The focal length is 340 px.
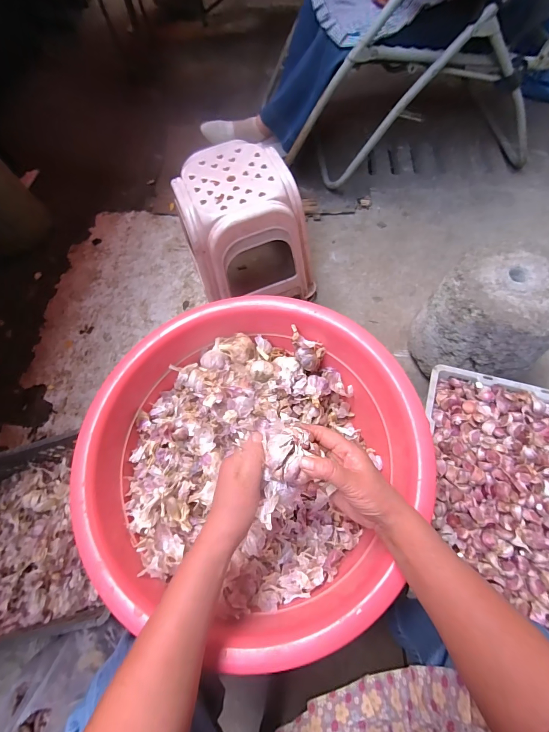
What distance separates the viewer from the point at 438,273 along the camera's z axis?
1074 mm

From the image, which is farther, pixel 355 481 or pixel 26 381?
pixel 26 381

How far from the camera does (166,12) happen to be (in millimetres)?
2013

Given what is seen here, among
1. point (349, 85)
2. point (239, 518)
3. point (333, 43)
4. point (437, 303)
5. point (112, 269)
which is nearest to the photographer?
point (239, 518)

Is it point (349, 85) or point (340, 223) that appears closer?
point (340, 223)

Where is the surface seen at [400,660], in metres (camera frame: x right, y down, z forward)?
(0.249, 0.582, 0.665)

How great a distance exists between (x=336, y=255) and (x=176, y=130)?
92.7 cm

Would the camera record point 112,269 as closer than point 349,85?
Yes

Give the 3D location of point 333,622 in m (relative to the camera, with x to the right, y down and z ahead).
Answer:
(0.068, 0.294, 0.386)

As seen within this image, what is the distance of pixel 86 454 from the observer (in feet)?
1.59

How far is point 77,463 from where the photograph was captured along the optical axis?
47.8cm

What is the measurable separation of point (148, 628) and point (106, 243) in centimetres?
125.5

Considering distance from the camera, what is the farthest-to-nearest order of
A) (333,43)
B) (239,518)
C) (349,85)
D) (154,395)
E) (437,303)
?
1. (349,85)
2. (333,43)
3. (437,303)
4. (154,395)
5. (239,518)

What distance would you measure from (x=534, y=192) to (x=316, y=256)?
81.9cm

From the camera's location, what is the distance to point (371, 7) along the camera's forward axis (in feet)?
3.01

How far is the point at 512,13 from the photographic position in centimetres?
96.9

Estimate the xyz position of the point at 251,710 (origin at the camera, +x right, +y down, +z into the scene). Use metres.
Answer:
(-0.045, 0.693, 0.677)

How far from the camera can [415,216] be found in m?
1.22

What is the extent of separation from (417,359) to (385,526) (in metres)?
0.66

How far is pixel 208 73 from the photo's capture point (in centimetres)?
171.8

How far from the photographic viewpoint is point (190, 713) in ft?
0.99

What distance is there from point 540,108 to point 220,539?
205.2 cm

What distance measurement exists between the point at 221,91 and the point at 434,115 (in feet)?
3.21
